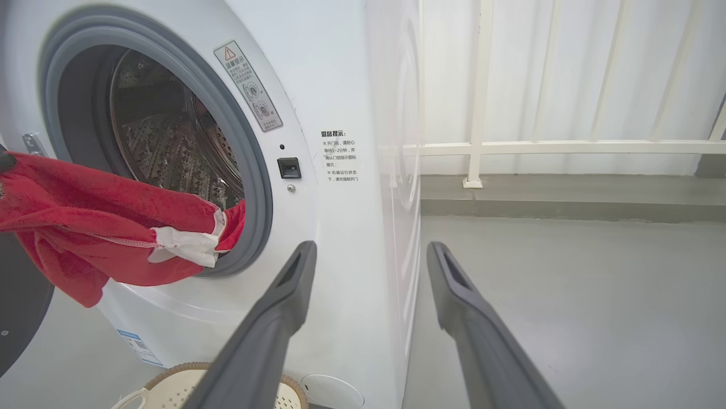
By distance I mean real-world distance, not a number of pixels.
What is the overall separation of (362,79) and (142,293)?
505 mm

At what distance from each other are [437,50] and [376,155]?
1051 millimetres

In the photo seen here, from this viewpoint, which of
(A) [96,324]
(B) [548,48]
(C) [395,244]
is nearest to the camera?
(C) [395,244]

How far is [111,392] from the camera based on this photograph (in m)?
0.601

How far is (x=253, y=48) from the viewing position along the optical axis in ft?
0.775

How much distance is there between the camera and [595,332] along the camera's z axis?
60.1 centimetres

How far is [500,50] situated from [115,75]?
3.769 feet

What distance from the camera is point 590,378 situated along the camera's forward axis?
51.8 cm

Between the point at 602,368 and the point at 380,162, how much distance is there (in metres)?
0.643

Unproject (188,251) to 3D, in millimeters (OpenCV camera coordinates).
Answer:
(-203, 29, 323)

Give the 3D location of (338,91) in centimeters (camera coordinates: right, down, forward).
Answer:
(-1.8, -10.8, 22.2)

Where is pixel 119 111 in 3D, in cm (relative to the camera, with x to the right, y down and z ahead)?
(-39.6, -18.8, 44.0)

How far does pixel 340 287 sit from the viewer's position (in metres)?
0.332

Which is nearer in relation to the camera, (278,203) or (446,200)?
(278,203)

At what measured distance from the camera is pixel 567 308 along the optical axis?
2.192 feet

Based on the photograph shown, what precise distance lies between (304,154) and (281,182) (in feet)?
0.151

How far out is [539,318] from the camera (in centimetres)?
65.5

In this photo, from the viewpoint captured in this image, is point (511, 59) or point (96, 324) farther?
point (511, 59)

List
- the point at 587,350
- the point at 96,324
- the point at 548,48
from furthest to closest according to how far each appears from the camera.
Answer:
the point at 548,48, the point at 96,324, the point at 587,350

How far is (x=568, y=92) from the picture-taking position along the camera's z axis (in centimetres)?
99.7

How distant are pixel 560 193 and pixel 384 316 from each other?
103.3cm

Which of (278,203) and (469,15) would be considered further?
(469,15)

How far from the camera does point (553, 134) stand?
1.075 m
